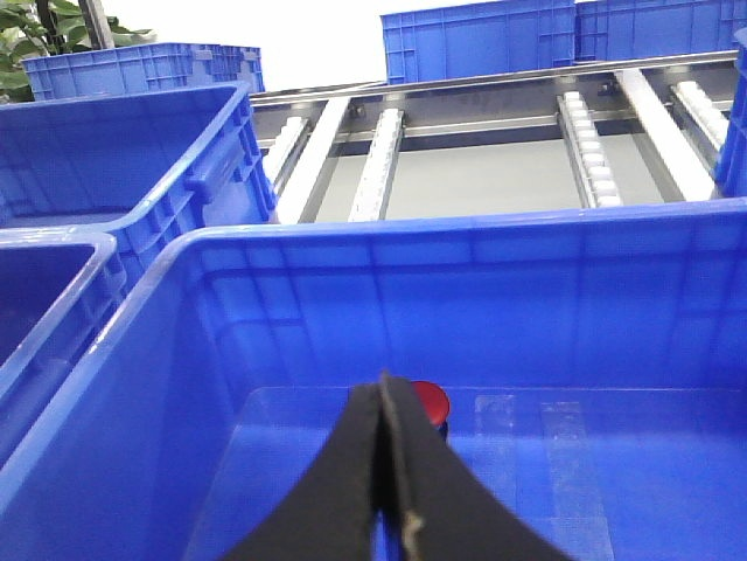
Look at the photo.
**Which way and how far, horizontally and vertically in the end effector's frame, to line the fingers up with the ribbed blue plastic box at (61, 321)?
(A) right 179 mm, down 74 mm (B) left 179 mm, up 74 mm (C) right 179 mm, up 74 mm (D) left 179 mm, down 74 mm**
(D) left 179 mm, down 74 mm

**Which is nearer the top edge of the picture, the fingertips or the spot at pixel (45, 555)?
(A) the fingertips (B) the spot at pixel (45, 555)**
(A) the fingertips

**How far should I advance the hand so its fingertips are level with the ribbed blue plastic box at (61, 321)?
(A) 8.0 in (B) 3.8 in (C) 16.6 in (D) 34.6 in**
(A) 8.0 in

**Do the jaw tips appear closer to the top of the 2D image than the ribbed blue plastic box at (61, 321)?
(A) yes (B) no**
(B) no

